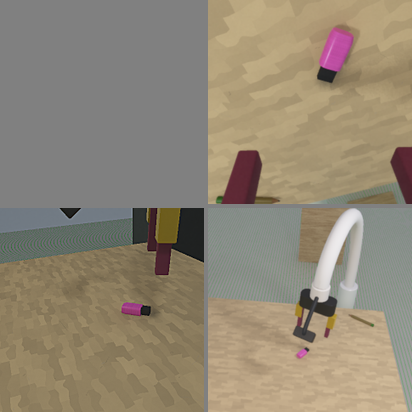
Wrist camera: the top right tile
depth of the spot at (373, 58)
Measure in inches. 8.4 in.
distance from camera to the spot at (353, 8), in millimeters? 182 mm.
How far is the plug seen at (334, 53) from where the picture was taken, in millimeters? 188 mm.
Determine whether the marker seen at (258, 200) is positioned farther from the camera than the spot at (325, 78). Yes.
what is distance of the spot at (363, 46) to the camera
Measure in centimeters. 20.3 cm.
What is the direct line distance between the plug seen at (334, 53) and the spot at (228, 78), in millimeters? 120 mm.
